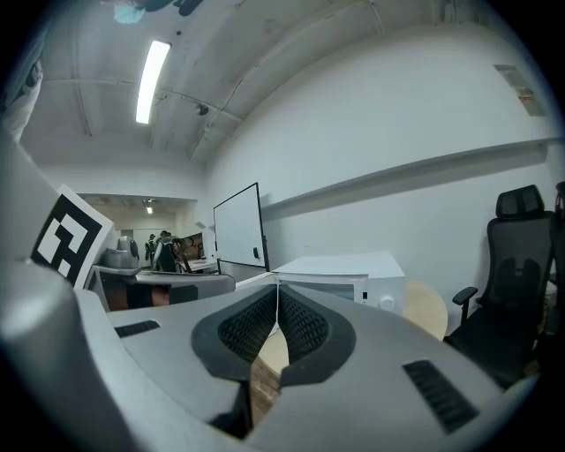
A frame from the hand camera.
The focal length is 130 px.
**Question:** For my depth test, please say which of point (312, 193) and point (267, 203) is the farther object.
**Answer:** point (267, 203)

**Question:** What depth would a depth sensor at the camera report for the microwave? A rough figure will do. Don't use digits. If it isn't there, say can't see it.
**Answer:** thirty-eight centimetres

